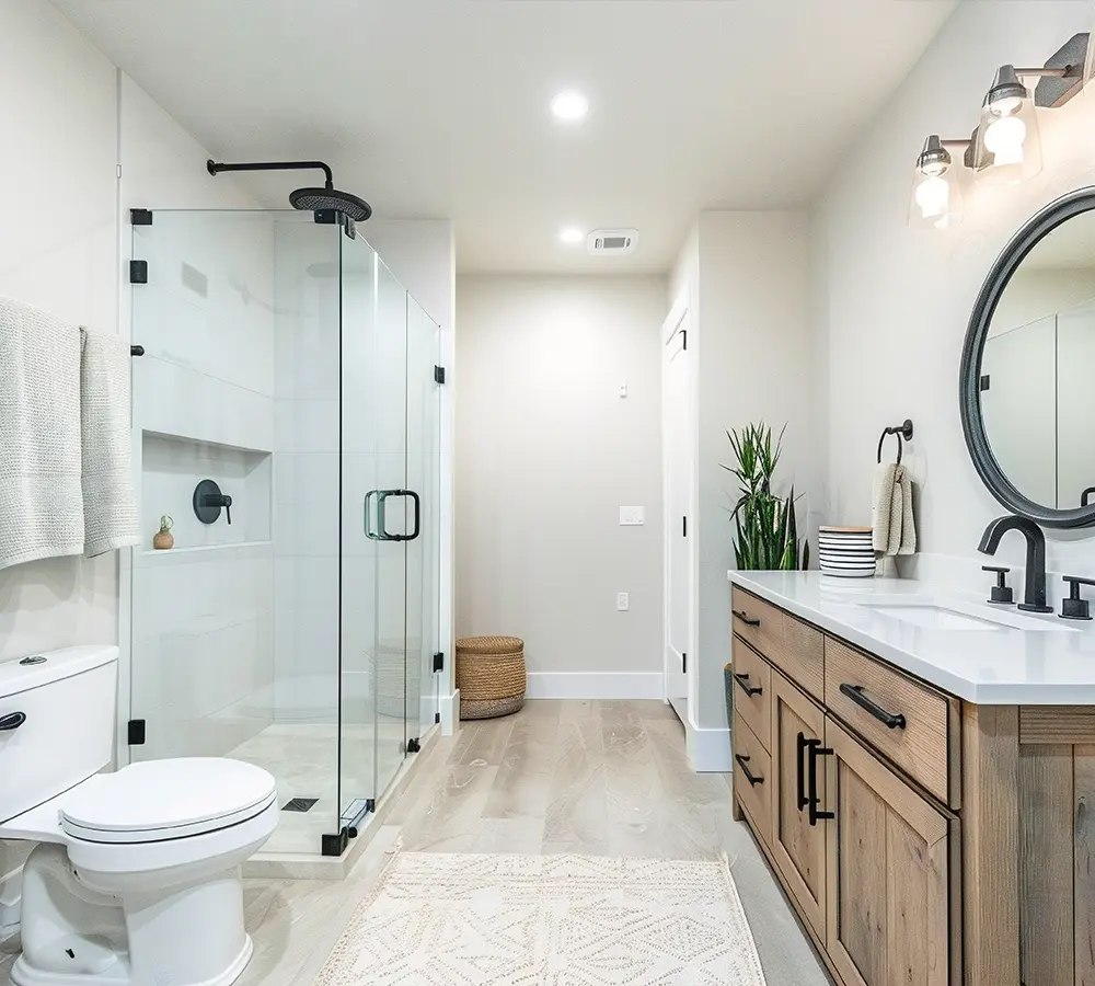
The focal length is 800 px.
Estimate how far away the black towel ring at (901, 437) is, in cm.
252.6
